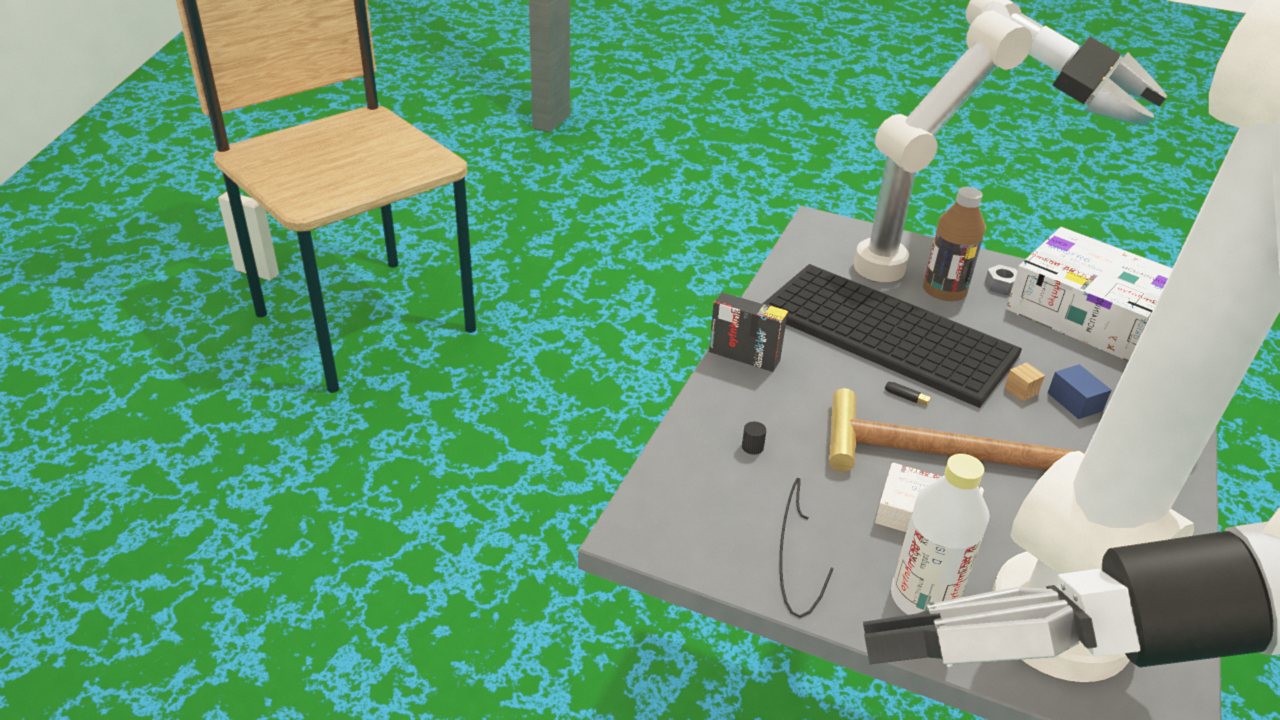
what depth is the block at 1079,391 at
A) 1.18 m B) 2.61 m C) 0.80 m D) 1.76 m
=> A)
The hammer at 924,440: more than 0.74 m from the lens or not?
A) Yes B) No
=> A)
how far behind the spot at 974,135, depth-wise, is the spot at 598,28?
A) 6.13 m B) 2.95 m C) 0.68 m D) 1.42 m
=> C)
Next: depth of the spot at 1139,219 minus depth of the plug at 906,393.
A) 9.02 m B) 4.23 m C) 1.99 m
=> C)
